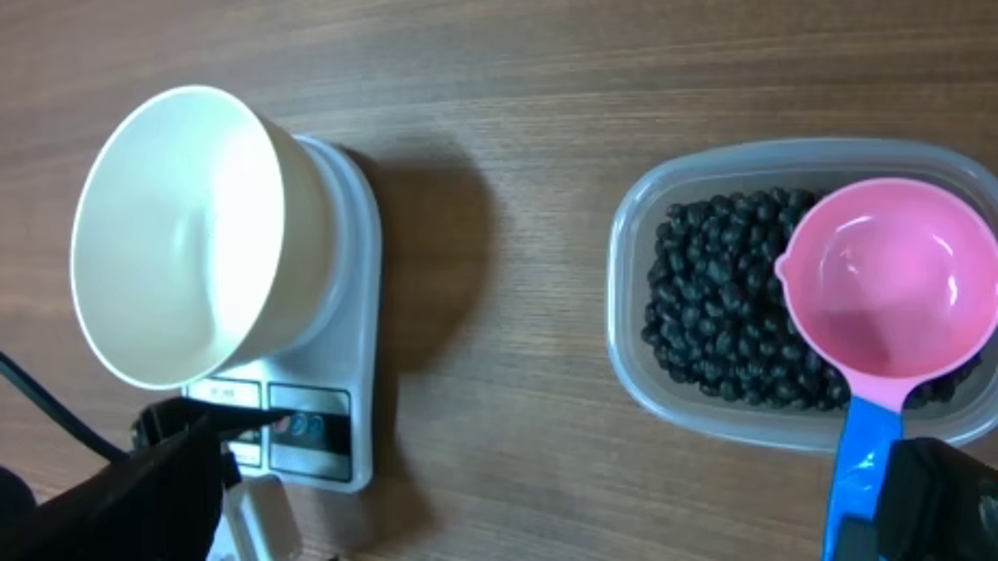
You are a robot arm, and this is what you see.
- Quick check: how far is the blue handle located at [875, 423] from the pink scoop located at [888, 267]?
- Somewhere around 5.8 centimetres.
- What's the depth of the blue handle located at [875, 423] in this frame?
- The depth is 25.1 centimetres.
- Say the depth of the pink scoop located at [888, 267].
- Depth: 26.5 centimetres.
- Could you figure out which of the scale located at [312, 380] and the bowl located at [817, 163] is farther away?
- The more distant is the scale.
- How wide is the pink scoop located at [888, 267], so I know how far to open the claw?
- It's about 7.3 centimetres across.
